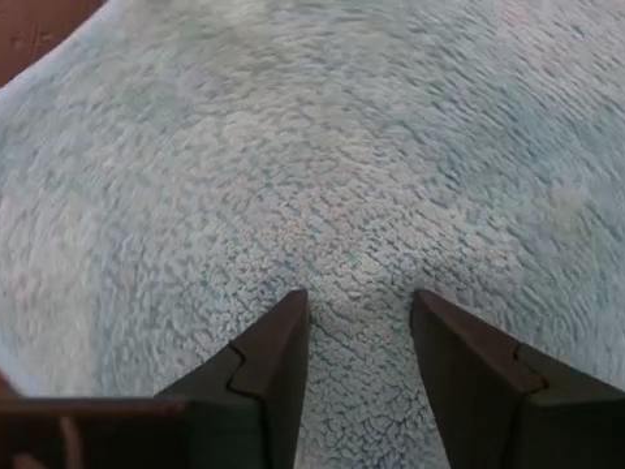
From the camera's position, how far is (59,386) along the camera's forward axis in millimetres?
110

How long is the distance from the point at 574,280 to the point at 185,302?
0.343ft

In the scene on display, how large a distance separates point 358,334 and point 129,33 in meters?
0.105

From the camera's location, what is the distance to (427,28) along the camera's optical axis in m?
0.115

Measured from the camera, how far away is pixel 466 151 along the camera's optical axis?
0.114 metres

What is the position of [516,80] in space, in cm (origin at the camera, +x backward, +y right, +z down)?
(-11.4, 5.6, -4.2)

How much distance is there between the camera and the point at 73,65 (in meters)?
0.120

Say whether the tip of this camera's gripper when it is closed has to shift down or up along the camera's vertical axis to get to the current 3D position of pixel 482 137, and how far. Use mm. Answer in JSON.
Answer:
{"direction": "up", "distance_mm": 47}

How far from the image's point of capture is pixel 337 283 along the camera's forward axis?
111 mm

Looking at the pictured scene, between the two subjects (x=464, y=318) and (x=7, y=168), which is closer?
(x=464, y=318)

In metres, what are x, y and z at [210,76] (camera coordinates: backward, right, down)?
(-0.120, -0.029, -0.045)

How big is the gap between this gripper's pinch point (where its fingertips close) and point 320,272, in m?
0.015

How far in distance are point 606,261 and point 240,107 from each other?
10.9 centimetres

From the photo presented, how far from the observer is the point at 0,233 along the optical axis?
11.5 centimetres

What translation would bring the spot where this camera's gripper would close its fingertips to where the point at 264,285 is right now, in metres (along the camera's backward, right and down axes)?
(-0.003, -0.026, -0.007)

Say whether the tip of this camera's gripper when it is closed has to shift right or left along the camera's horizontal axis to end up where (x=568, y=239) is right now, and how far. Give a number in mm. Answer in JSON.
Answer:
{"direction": "right", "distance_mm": 56}

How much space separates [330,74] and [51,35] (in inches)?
3.23

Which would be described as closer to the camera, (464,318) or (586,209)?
(464,318)

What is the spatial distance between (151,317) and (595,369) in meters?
0.119

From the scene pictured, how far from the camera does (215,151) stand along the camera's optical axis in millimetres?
121

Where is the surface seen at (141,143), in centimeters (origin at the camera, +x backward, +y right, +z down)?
(-12.1, -4.9, -2.6)

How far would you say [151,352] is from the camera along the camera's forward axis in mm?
108

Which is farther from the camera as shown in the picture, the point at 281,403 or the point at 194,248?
the point at 194,248

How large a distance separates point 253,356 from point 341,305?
44 mm

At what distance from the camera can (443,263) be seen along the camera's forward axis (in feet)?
0.359
